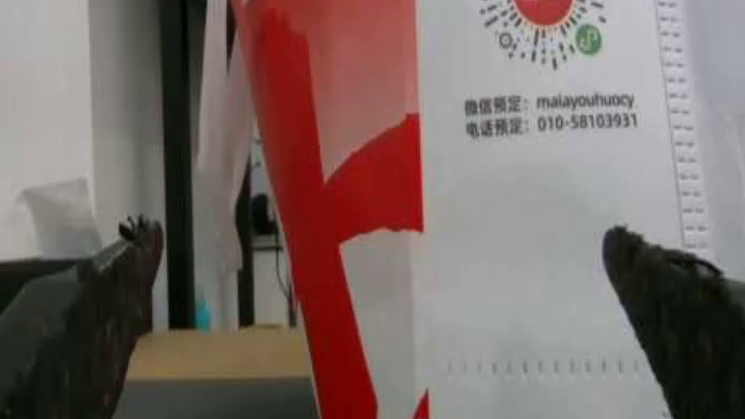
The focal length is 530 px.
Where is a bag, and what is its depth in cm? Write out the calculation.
Position in the image: (459, 60)
Endpoints: (291, 266), (704, 196)
Span in pixels = sqrt((704 - 291)^2 + (266 - 196)^2) = 419 px
Real span: about 15.7 cm
Depth = focal length * real span / span in pixels = 530 * 15.7 / 419 = 19.9 cm
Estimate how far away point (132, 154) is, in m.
0.978
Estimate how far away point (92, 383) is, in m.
0.091
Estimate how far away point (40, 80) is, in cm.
85.8
